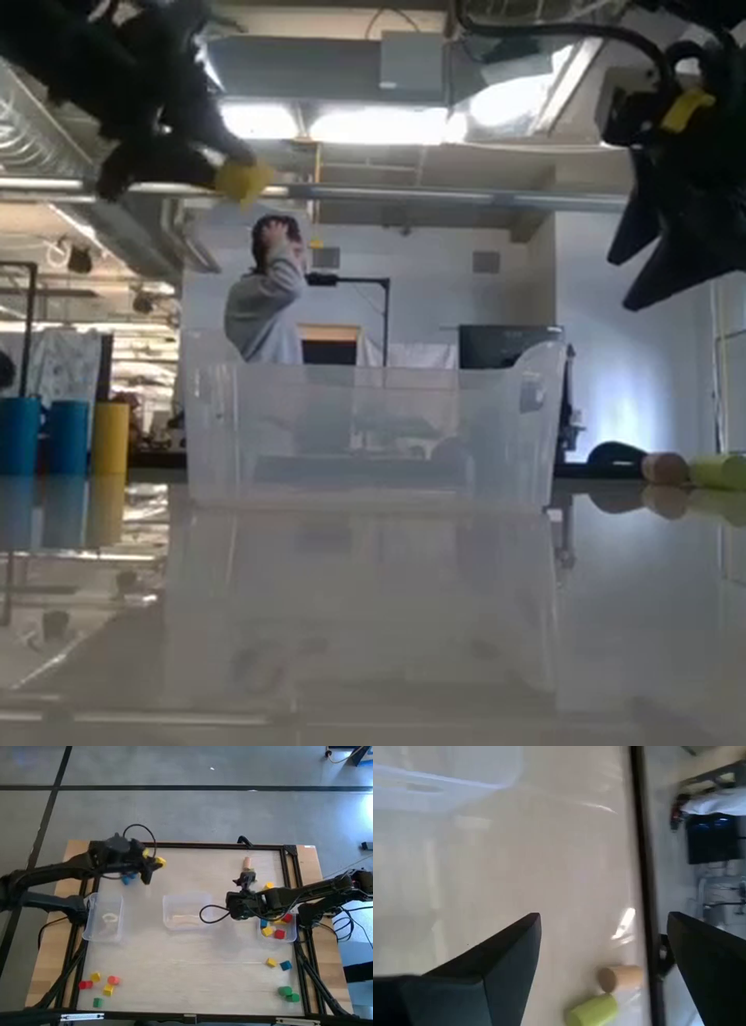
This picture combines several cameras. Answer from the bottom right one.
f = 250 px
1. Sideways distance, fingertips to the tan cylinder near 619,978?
Right by 0.038 m.
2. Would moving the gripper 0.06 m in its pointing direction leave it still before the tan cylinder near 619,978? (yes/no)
Yes.
